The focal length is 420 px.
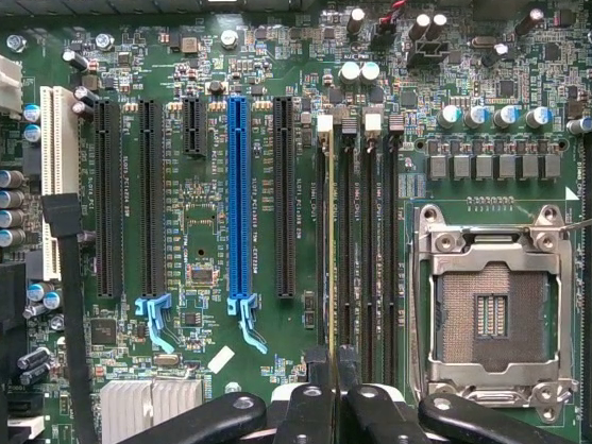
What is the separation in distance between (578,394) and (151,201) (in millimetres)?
222

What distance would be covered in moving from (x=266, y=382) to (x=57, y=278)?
0.107 meters

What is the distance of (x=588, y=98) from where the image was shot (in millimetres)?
191

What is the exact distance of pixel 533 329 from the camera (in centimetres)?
19.3

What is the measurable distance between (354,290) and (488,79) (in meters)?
0.118

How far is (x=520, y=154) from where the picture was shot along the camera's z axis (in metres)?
0.193

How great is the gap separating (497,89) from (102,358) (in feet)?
0.746

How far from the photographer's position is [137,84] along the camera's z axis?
19.9 centimetres

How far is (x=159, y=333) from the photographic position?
0.199 m

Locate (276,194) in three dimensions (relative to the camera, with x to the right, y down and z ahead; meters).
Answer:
(-0.009, -0.012, 0.194)

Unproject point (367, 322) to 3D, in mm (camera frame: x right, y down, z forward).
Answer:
(33, 47, 195)

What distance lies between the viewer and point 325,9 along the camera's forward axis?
0.195 metres

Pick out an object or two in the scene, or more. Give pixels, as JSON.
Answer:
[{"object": "ram", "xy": [331, 224]}]

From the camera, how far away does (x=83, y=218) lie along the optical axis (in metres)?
0.201

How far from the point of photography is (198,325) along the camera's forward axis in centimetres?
20.0
